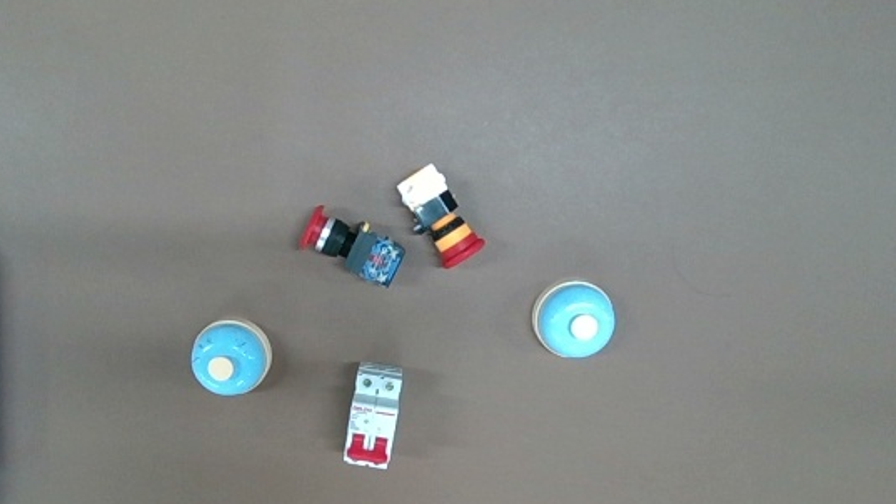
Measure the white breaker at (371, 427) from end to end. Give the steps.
Physical size ≈ 8.1 cm
Edges: (366, 464), (381, 364)
Size in pixels = √((381 - 366)² + (464 - 364)²) = 101 px
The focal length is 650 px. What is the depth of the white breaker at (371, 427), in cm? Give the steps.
Depth = focal length · physical size / size in pixels = 650 · 8.1 / 101 = 52.1 cm
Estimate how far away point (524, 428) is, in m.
0.55
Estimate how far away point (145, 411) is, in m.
0.56
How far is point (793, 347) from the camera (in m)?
0.53
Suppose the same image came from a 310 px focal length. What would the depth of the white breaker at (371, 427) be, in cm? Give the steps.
Depth = focal length · physical size / size in pixels = 310 · 8.1 / 101 = 24.9 cm
